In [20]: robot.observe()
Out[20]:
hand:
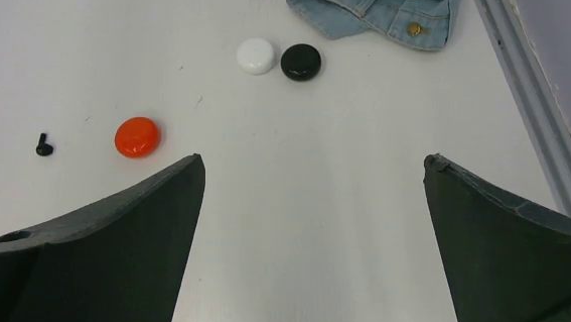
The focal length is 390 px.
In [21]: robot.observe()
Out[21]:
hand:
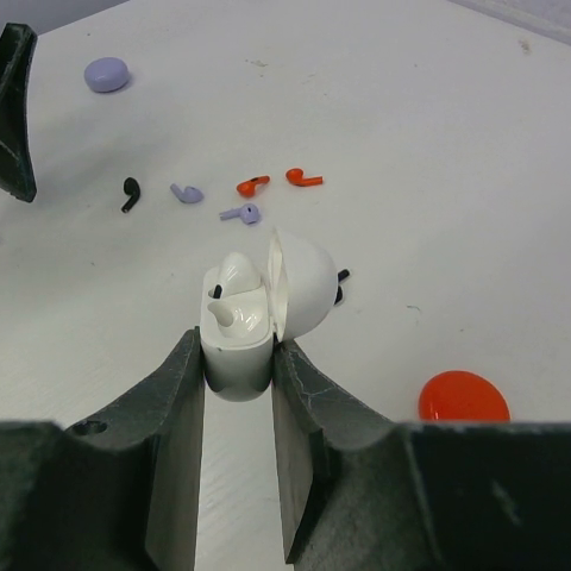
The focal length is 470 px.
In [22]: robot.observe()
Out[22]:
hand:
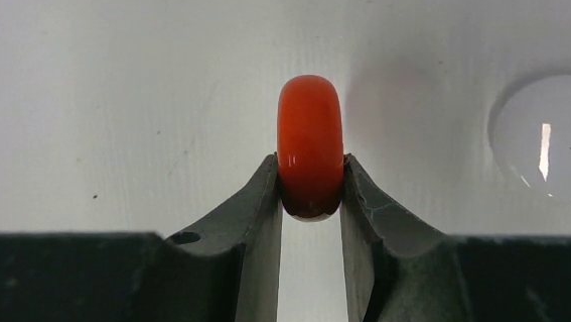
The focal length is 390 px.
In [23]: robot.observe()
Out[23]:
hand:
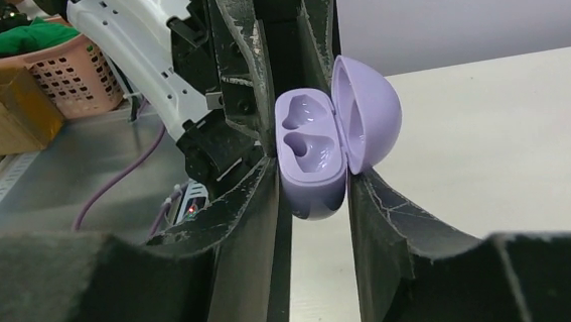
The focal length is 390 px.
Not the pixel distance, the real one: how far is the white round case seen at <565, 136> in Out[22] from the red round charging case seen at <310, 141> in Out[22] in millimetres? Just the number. 94
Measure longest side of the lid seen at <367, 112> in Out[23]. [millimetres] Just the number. 32
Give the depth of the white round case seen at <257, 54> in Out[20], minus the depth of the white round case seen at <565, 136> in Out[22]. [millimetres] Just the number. 342
